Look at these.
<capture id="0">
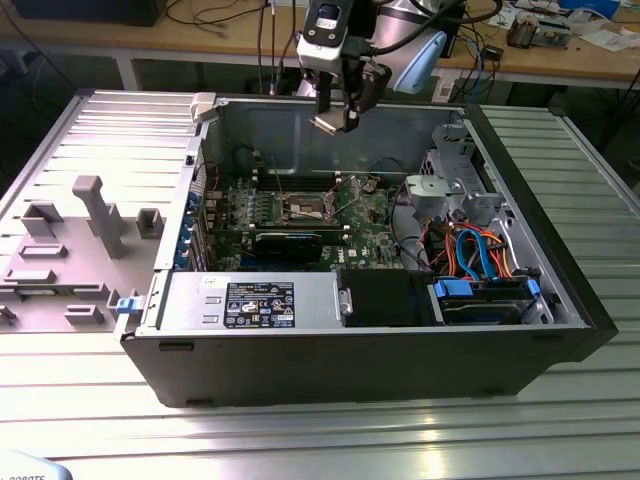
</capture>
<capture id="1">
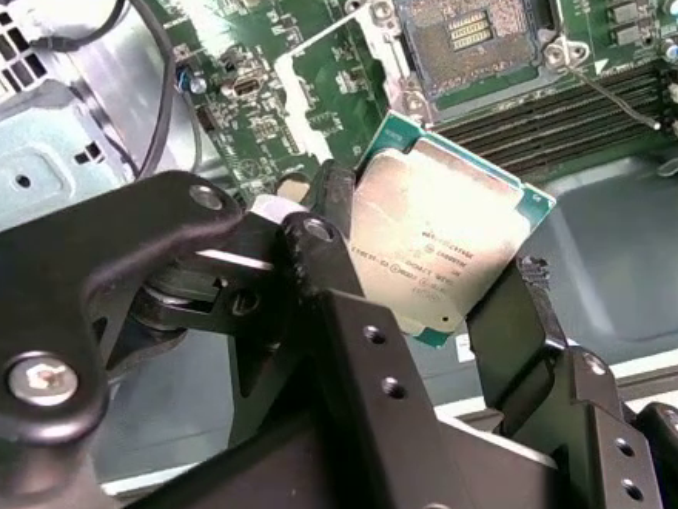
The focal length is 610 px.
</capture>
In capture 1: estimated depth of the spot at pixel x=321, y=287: 3.8in.
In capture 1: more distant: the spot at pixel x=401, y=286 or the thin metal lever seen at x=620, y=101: The thin metal lever seen at x=620, y=101.
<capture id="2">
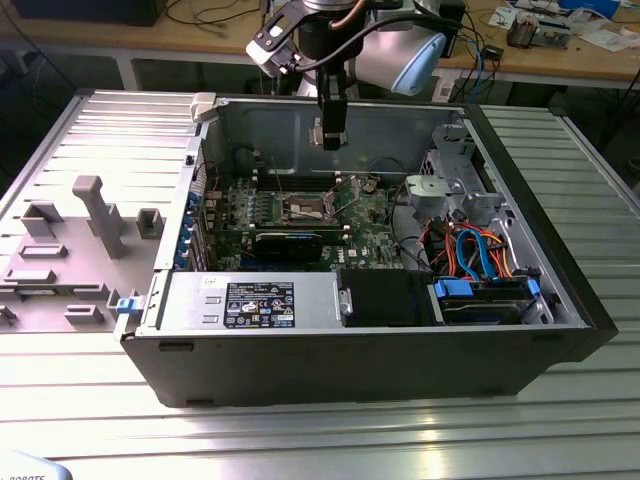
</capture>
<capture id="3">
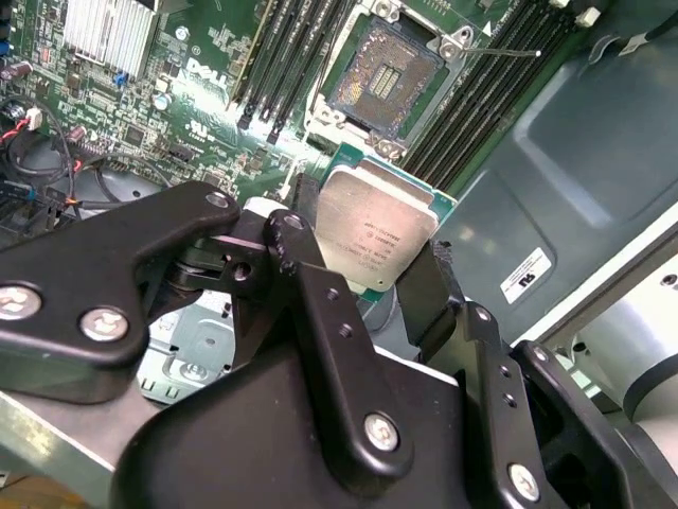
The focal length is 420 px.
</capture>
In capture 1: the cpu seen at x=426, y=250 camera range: 5.8in.
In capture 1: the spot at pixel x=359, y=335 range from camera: 3.4in.
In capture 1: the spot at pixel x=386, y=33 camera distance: 11.2in.
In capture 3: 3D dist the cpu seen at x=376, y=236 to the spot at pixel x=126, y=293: 3.7in.
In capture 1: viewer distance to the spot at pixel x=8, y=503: 2.4in.
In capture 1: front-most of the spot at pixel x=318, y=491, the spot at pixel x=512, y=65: The spot at pixel x=318, y=491.
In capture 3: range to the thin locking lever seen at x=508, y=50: 9.9in.
